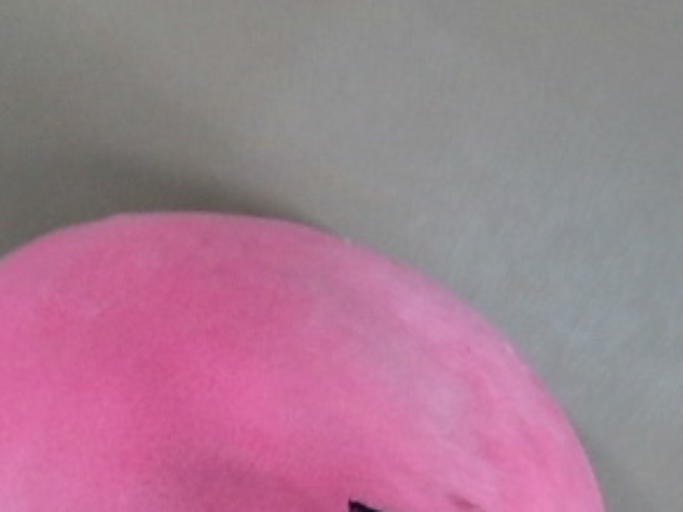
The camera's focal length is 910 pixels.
Question: What distance is the spot at pixel column 10, row 309 from the camera at in mm? A rough figure will do.
Answer: Estimated at 234 millimetres.

Question: What distance is the spot at pixel column 494, row 61 from the camera at in mm? A rough figure will do.
Answer: Estimated at 304 millimetres.

Question: What distance is the spot at pixel column 113, row 478 from the camera at in mm? A rough figure will do.
Answer: Estimated at 191 millimetres.

Question: What distance is the spot at pixel column 674, row 482 from the camera at in mm? A rough figure will do.
Answer: Estimated at 306 millimetres.

